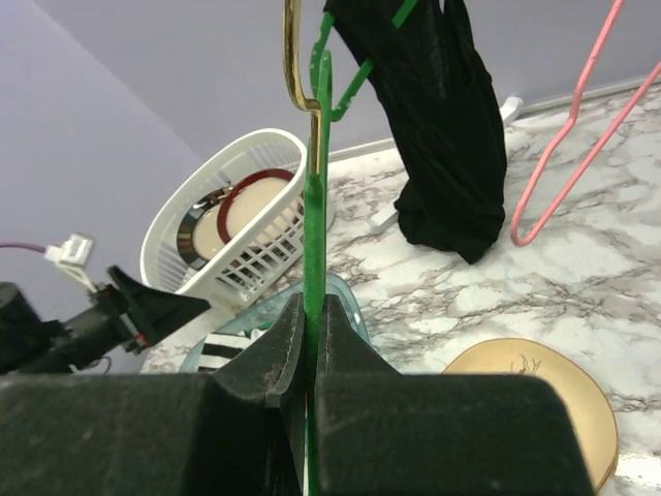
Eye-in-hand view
What depth does the camera see point (169, 150) at, in mm? Answer in JSON.

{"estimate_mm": 1058}

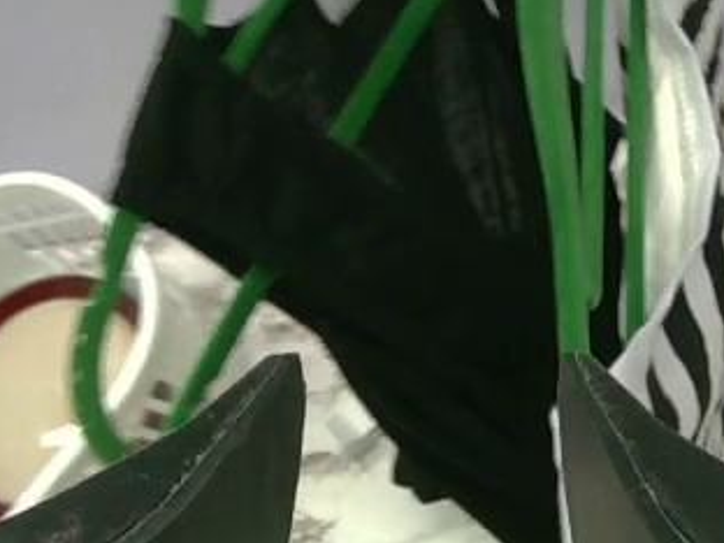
What depth does the camera see point (75, 453) at, in mm? Answer in JSON.

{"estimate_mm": 618}

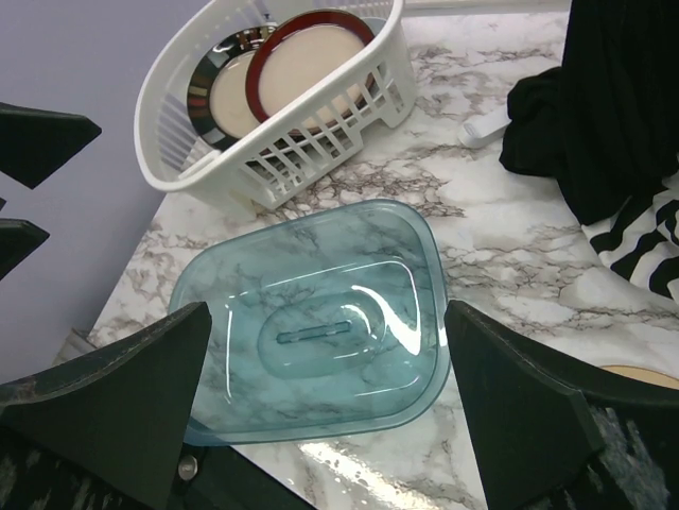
What depth does the camera see point (272, 24) at, in mm? Answer in JSON.

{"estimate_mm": 666}

